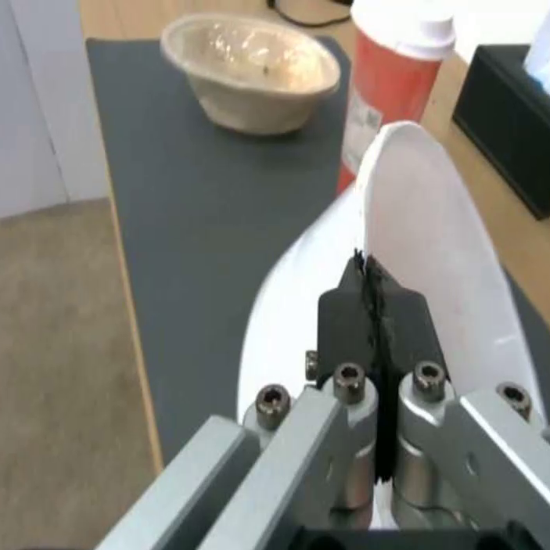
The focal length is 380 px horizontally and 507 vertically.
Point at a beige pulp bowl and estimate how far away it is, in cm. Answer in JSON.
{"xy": [257, 70], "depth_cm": 51.8}
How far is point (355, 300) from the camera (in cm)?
11.9
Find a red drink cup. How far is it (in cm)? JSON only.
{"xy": [382, 86], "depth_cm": 31.2}
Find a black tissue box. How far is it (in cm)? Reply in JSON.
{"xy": [537, 149], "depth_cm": 51.2}
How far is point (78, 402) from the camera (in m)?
0.982
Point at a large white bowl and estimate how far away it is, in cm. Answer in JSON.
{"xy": [424, 235], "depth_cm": 23.8}
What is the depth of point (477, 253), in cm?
25.1
